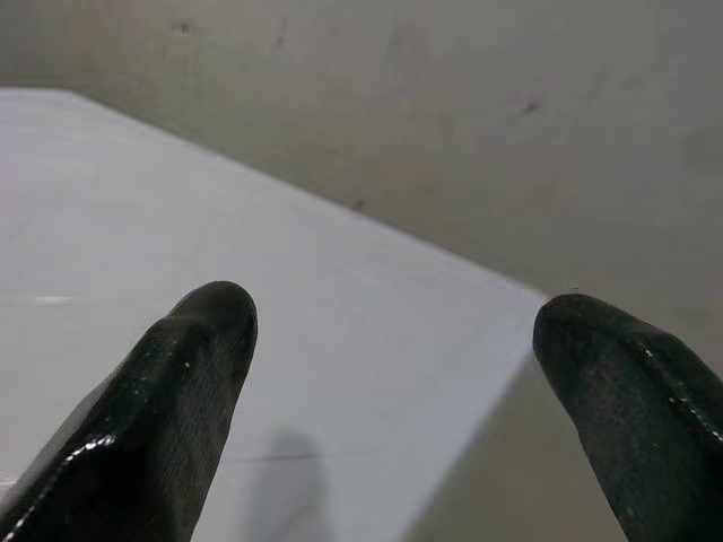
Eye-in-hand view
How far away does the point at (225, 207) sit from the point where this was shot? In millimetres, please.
401 millimetres
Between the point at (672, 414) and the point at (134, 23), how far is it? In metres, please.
0.979 metres
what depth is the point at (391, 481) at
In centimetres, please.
18.9 centimetres
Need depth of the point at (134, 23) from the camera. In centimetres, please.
80.5 centimetres
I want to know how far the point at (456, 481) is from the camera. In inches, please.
8.1 inches
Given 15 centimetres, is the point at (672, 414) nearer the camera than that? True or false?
true
